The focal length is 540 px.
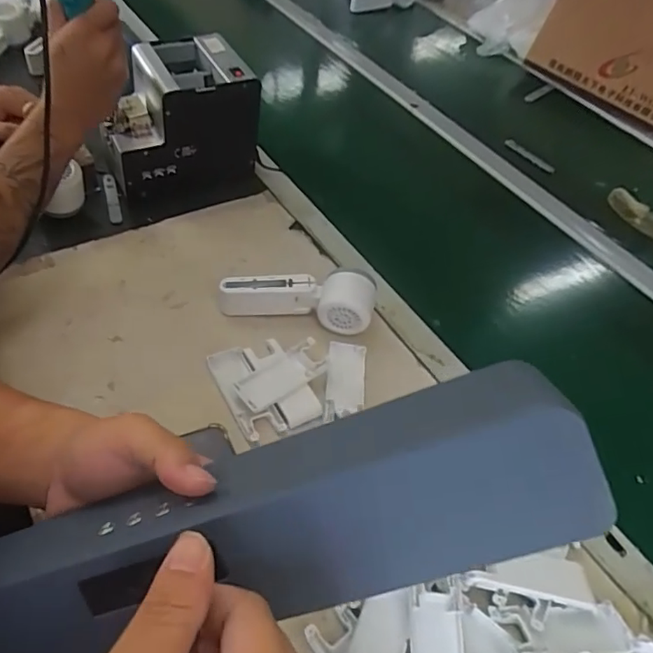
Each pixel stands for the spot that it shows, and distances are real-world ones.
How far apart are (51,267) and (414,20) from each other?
44.45 inches

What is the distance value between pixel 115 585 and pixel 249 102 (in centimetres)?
57.0

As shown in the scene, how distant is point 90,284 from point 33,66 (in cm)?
49.6

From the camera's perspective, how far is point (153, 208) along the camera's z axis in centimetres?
71.5

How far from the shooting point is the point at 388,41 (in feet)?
4.54

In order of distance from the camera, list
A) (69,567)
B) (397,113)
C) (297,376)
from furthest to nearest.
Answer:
(397,113), (297,376), (69,567)

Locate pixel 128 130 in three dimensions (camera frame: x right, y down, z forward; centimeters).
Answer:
(-24.8, -24.1, 64.9)

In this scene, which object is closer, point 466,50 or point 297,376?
point 297,376

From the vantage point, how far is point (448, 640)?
40.7 centimetres

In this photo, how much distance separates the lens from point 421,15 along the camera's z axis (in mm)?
1339

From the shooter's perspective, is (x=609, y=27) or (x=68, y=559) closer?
(x=68, y=559)

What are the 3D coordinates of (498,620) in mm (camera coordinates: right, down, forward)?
(130, 229, 436)

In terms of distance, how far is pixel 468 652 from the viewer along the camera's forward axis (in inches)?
16.60

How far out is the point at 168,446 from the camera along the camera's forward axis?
0.25 m

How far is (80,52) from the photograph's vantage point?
54.3cm

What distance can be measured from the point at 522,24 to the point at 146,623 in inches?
50.14

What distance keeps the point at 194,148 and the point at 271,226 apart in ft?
0.45

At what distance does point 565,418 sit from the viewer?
0.662 ft

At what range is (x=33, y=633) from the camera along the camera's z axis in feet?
0.78

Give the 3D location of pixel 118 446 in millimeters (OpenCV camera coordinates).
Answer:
(-106, 61, 262)

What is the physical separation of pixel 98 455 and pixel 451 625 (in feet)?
0.97

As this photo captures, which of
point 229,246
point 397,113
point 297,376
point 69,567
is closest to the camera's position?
point 69,567

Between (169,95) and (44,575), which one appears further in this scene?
(169,95)
